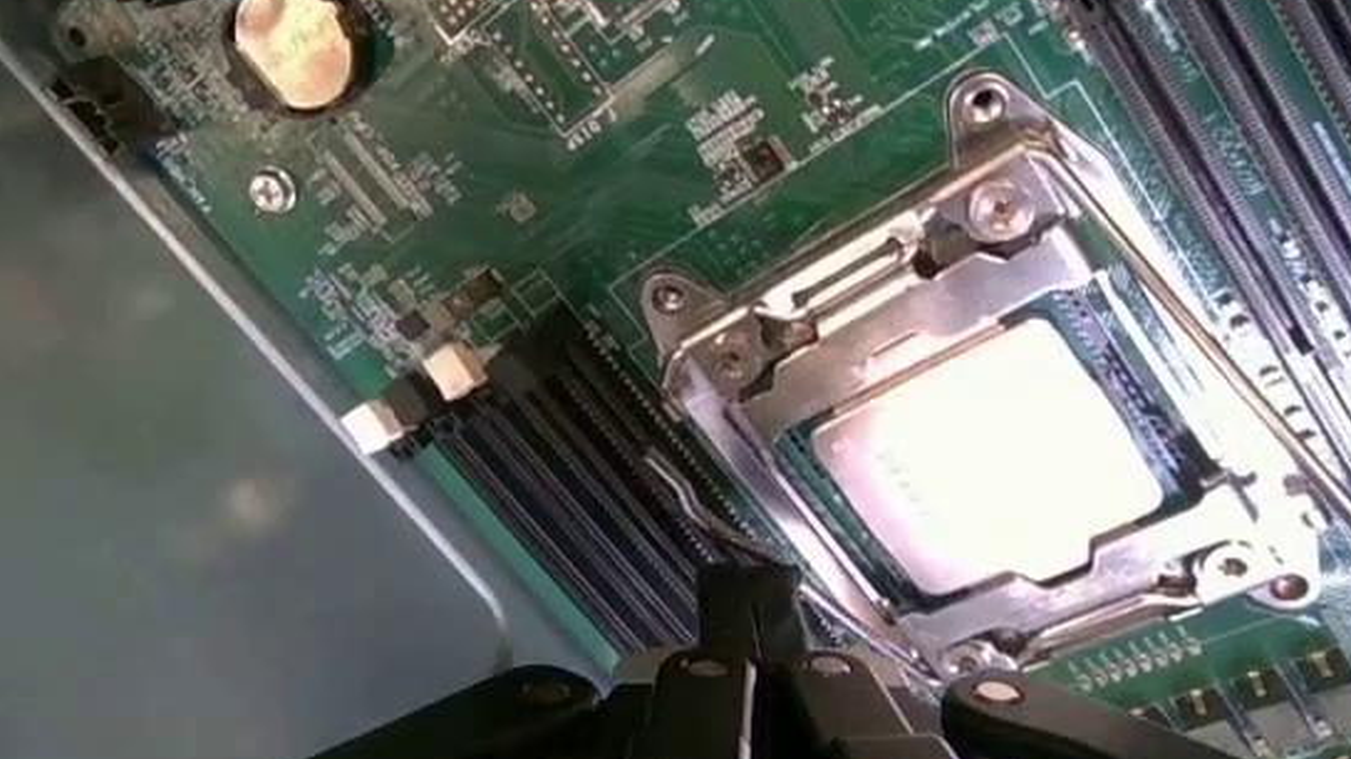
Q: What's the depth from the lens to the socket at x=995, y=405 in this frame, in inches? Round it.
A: 6 inches
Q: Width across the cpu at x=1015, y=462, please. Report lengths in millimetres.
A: 42 millimetres
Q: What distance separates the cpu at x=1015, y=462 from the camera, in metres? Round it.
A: 0.15 metres
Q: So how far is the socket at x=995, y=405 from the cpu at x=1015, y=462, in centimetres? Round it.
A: 1 centimetre
